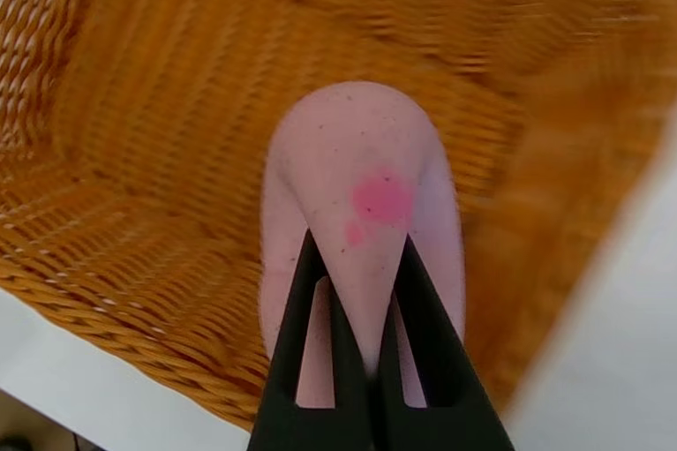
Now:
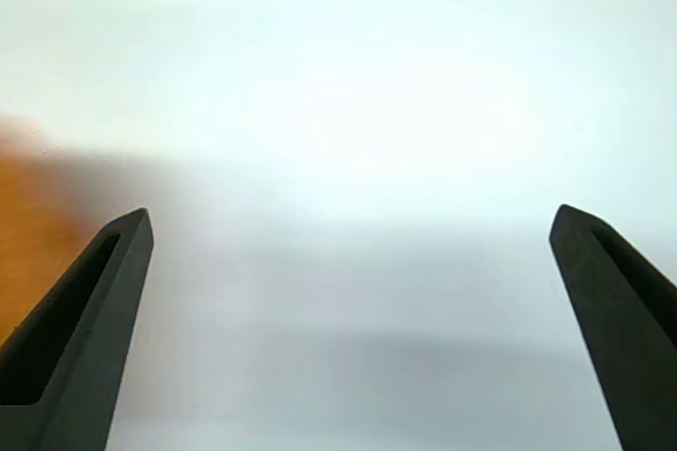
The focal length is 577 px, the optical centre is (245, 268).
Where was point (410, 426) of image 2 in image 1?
[629, 400]
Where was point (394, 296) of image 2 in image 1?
[657, 271]
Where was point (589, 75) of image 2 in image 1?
out of view
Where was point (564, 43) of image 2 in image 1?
out of view
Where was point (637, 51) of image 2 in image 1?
out of view
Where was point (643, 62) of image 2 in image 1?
out of view
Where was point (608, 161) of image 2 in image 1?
out of view
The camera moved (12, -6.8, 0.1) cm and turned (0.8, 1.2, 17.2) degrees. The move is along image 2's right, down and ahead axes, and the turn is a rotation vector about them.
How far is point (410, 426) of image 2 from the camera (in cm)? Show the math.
Match in image 1: (629, 400)
Lens distortion: too large to triangulate
Estimated depth ~ 28.2 cm
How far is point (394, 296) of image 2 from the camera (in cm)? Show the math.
Match in image 1: (657, 271)
Lens distortion: too large to triangulate
Estimated depth ~ 27.6 cm
